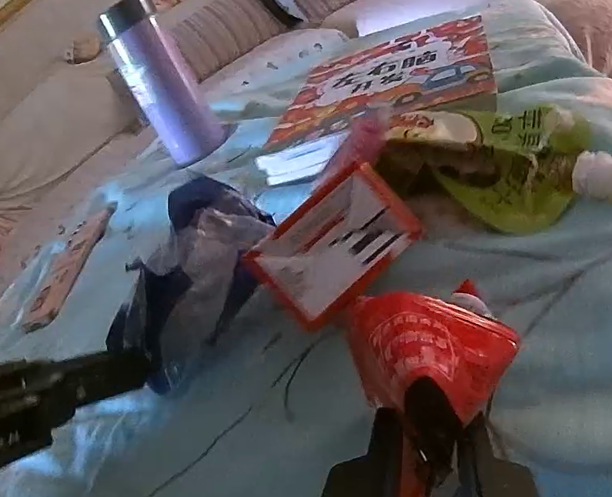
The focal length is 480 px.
the green pouch range from camera = 20.5 centimetres
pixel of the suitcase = not in the image
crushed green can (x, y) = not visible
pixel (522, 481) distance from viewpoint = 7.5 centimetres
farther item, pixel (459, 51) vs the red packet at (434, 354) = pixel (459, 51)
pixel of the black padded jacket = not found
red carton (x, y) = (334, 254)
